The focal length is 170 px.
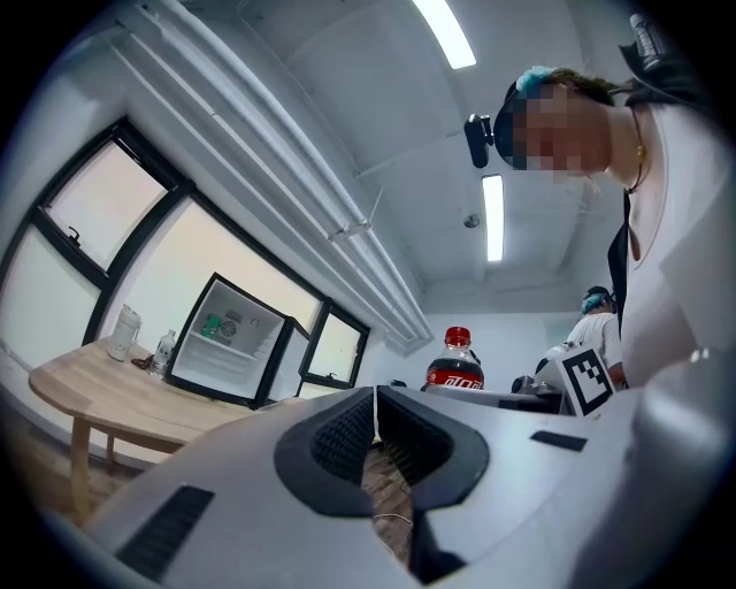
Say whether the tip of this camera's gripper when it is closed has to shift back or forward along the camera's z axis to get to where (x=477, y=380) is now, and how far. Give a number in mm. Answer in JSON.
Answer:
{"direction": "forward", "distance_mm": 26}

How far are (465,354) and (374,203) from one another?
8.081 feet

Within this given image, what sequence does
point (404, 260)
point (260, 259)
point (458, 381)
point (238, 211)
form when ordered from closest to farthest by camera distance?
point (458, 381) → point (238, 211) → point (260, 259) → point (404, 260)

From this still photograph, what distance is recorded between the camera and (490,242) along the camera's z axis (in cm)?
184.2

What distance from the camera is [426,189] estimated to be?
1986 mm

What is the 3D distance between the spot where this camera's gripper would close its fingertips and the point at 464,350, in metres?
0.11

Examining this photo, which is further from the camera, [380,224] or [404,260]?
[404,260]

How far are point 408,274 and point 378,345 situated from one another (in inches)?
55.77

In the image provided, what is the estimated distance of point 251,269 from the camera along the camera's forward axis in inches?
51.66

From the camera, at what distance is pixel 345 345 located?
84.61 inches

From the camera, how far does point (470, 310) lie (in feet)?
9.62

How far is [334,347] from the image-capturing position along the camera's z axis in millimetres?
1978

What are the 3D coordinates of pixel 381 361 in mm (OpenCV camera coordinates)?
(176, 946, 2379)

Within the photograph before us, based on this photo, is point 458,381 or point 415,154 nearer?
point 458,381

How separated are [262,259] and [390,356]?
226.2cm

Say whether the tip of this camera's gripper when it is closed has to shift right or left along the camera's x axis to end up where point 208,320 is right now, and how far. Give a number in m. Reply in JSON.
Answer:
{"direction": "left", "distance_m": 0.753}

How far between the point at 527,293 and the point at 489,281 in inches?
29.71

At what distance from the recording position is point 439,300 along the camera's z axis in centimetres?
335.1

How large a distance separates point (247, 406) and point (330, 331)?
1358mm

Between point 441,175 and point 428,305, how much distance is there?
7.771ft

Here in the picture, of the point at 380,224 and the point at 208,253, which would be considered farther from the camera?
the point at 380,224

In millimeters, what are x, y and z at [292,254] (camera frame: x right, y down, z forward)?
(-638, -343, 1365)

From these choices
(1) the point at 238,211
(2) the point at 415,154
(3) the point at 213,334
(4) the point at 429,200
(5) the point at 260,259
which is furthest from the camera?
(4) the point at 429,200

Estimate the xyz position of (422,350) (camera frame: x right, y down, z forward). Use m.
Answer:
(0.977, 0.997, 3.002)

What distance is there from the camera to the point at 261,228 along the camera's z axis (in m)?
1.14

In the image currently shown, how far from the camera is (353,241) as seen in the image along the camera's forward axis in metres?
1.41

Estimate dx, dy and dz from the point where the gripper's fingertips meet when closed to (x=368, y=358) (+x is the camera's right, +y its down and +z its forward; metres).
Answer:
(-0.012, 0.819, 2.215)
